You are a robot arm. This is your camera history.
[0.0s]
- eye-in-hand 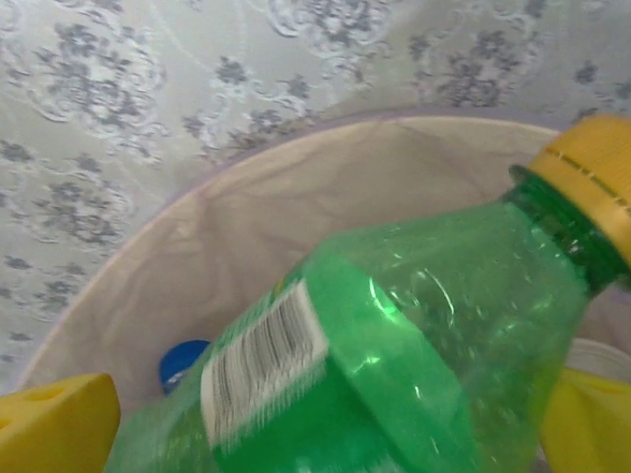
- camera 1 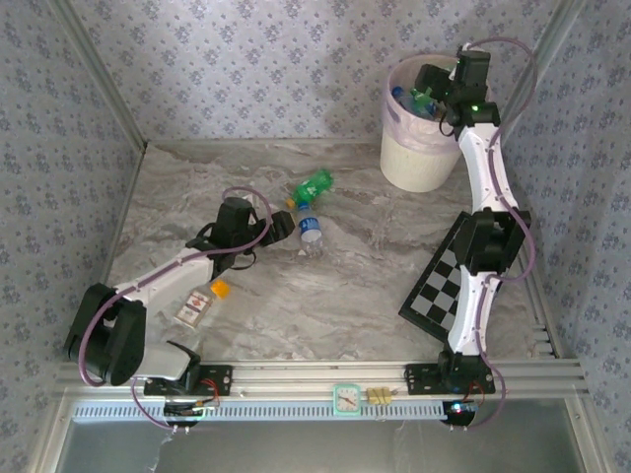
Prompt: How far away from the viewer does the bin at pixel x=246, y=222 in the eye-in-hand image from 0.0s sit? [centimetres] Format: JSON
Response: {"estimate_cm": 22.9}

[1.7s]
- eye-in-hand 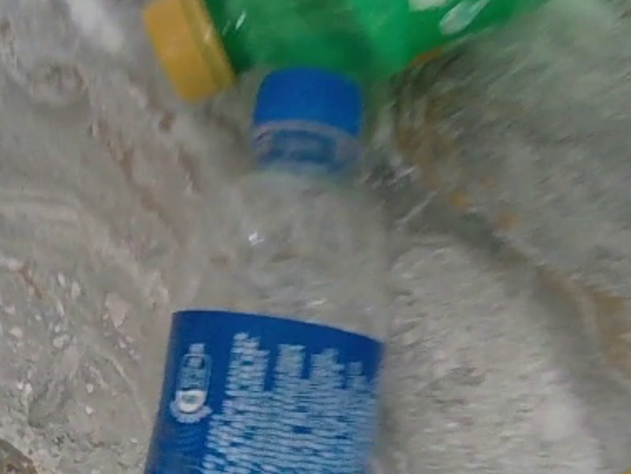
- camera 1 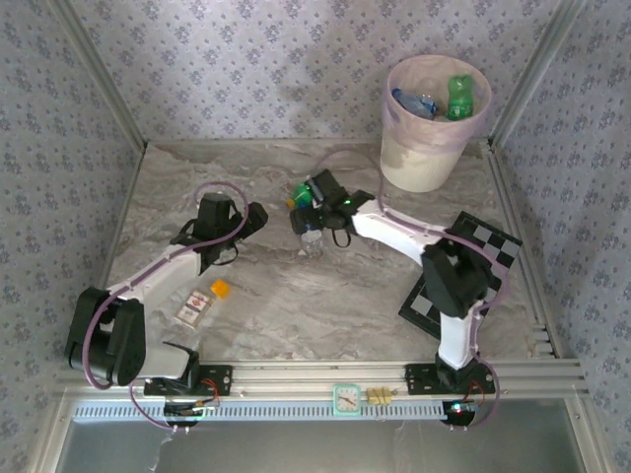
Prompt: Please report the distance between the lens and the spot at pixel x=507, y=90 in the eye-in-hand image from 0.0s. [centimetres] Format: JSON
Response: {"estimate_cm": 21.9}

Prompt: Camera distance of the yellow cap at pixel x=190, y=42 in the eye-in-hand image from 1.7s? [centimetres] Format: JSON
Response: {"estimate_cm": 17.3}

